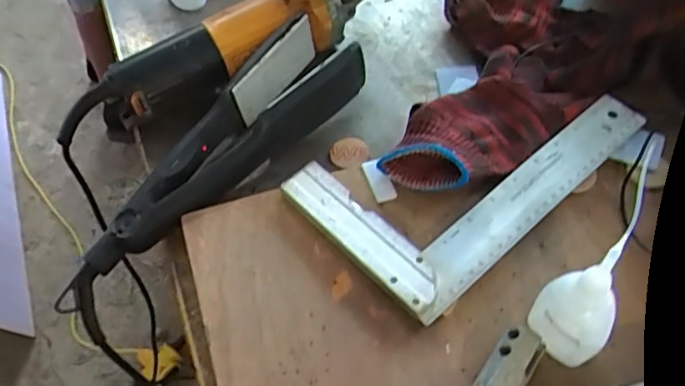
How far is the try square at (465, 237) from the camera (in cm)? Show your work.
Endpoints: (394, 297), (609, 95)
Physical size ≈ 23.0 cm
Apparent size = √((609 − 394)² + (297 − 95)²) = 295 px
Focal length ≈ 570 px
Distance = focal length × physical size ÷ apparent size = 570 × 23.0 ÷ 295 = 44.4 cm
